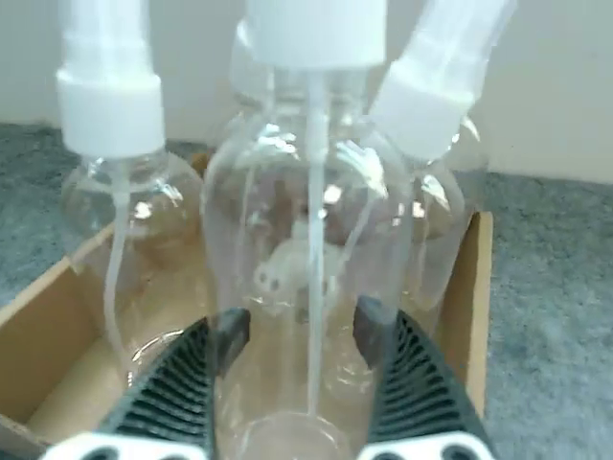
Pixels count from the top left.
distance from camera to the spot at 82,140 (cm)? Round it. 10 centimetres.
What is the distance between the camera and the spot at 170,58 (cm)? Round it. 29 centimetres from the camera.
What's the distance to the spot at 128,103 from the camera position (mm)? The depth is 101 millimetres.
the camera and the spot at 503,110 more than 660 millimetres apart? no
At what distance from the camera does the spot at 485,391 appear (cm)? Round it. 18 centimetres, roughly.
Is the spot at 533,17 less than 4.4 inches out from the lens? no
